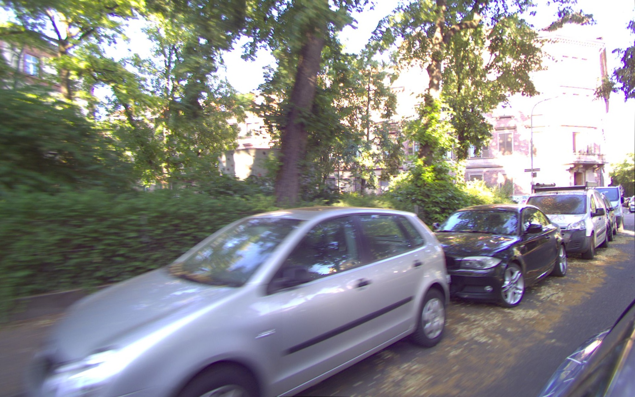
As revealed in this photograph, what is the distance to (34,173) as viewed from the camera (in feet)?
15.8

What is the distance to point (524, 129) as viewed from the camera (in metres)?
32.9

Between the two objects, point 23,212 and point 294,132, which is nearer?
point 23,212

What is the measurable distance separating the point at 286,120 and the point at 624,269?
7548mm

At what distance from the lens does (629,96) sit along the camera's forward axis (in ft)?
36.6

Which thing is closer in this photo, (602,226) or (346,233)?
(346,233)

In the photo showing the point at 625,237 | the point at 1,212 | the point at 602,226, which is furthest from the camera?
the point at 625,237

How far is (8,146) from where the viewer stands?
4.68 metres

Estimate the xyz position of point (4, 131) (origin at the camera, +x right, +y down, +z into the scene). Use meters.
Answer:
(-4.21, -0.83, 4.47)

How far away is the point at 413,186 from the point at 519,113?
29.3 meters

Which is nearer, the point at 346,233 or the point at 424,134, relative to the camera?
the point at 346,233

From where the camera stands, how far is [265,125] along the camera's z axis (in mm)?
8246

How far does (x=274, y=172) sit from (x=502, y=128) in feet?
110

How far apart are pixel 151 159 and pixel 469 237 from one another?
23610 mm

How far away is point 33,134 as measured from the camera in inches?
194

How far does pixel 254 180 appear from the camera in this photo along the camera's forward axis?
8.83 meters

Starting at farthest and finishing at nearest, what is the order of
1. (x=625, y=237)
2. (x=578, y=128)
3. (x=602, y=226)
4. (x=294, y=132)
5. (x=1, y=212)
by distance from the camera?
1. (x=578, y=128)
2. (x=625, y=237)
3. (x=602, y=226)
4. (x=294, y=132)
5. (x=1, y=212)

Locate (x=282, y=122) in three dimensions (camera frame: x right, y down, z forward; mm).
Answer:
(-698, -1558, 7390)

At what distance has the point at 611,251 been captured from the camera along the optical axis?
345 inches

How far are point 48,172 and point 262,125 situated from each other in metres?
4.37

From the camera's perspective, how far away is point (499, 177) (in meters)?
33.5

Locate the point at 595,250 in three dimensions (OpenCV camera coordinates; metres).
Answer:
(6.87, 1.31, 7.98)

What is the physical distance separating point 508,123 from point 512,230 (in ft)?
110
